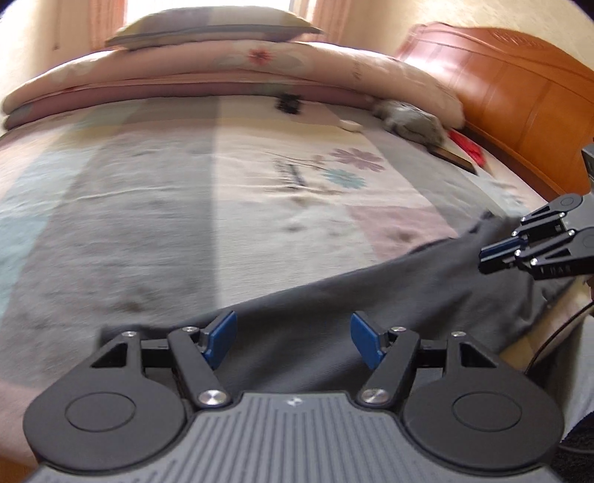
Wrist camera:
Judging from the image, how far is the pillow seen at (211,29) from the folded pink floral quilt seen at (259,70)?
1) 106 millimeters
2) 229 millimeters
2)
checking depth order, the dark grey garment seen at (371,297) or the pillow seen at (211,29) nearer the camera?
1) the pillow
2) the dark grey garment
2)
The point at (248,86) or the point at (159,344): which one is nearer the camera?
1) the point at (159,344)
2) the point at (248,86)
1)
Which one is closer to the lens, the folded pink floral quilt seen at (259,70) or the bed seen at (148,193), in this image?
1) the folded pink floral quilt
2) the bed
2)
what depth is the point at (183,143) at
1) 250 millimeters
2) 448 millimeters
2)
